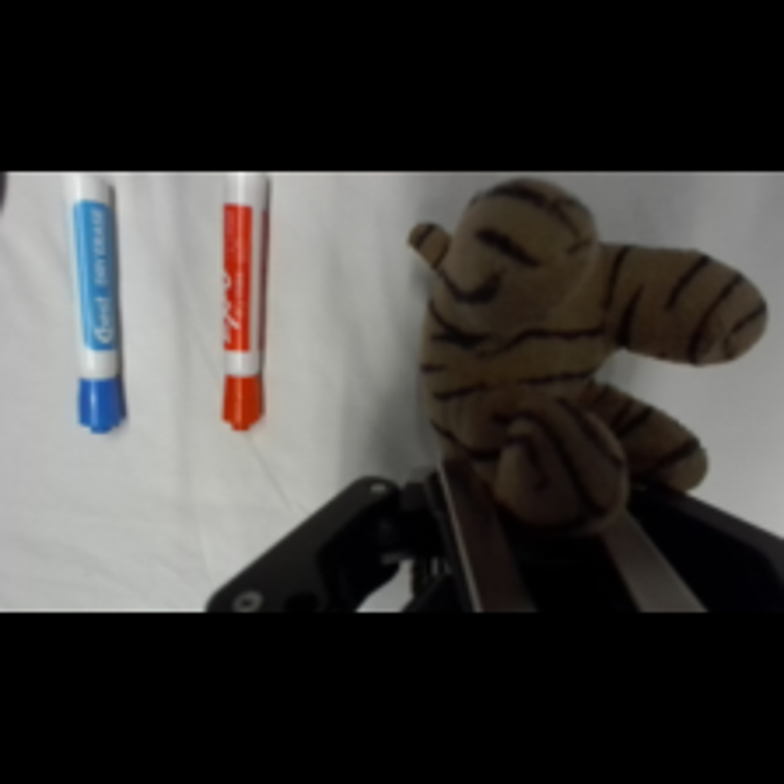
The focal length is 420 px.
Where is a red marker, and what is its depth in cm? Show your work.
Pixel: (243, 299)
Endpoints: (227, 302), (265, 303)
Apparent span = √((265 - 227)² + (303 - 302)²) = 38 px
True span ≈ 1.7 cm
Distance from the camera = focal length × true span / apparent span = 420 × 1.7 / 38 = 18.8 cm
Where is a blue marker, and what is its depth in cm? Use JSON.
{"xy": [96, 299], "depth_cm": 20.2}
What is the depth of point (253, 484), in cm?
23.1
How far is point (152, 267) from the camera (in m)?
0.208
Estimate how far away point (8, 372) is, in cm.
22.5
